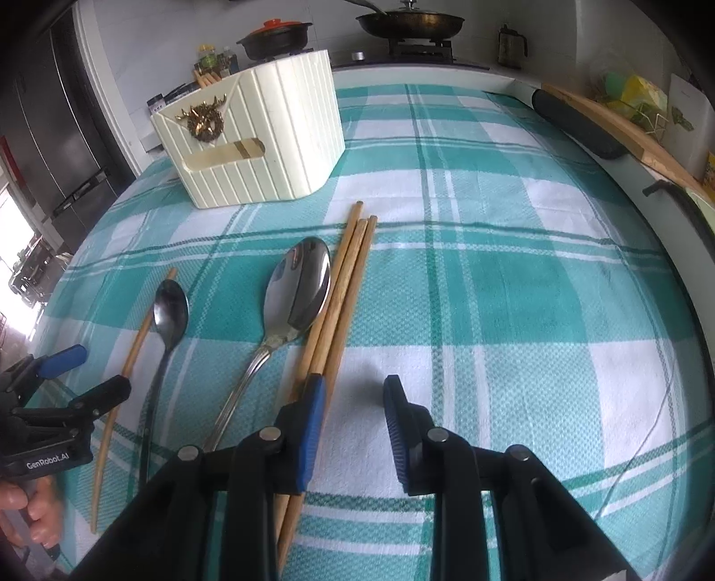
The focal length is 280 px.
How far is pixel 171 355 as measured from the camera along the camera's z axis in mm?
155

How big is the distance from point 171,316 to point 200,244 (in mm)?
88

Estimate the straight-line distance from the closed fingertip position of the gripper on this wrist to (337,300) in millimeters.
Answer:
50

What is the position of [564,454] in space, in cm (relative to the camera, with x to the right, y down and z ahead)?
(10.4, 7.2, 9.1)

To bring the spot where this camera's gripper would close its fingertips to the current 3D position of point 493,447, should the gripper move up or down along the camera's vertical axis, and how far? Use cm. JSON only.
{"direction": "down", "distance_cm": 2.7}

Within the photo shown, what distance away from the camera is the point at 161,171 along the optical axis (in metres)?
0.396

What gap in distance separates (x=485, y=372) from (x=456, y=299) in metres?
0.046

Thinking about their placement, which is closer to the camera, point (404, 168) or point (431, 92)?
point (404, 168)

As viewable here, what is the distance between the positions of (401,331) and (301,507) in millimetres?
102

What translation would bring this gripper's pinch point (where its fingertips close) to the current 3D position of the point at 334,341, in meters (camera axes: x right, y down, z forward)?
(-0.011, -0.019, 0.015)

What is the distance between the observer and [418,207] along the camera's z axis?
20.0 cm

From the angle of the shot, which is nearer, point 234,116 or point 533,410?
point 533,410

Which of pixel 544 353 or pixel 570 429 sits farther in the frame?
pixel 544 353

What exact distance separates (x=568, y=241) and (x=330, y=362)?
0.653 ft

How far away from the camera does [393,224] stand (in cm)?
19.2

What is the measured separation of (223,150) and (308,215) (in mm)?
100

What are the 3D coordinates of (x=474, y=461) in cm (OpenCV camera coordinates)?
(3.3, 4.1, 6.1)

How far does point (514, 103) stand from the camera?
1.218ft

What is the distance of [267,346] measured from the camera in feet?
0.487

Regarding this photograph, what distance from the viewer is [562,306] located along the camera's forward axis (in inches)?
5.29

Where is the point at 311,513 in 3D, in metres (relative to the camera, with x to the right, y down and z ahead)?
(-0.019, 0.092, 0.098)

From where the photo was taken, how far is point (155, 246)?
235 millimetres

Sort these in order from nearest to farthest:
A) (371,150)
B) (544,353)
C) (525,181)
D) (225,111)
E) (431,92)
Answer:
1. (544,353)
2. (225,111)
3. (525,181)
4. (371,150)
5. (431,92)

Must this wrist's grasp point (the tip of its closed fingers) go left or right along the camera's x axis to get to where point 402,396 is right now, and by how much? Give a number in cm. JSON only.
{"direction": "right", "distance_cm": 1.8}

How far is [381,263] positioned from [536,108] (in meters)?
0.489

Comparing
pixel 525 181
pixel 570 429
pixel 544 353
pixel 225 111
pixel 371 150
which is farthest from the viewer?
pixel 371 150

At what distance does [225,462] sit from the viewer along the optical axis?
0.065 m
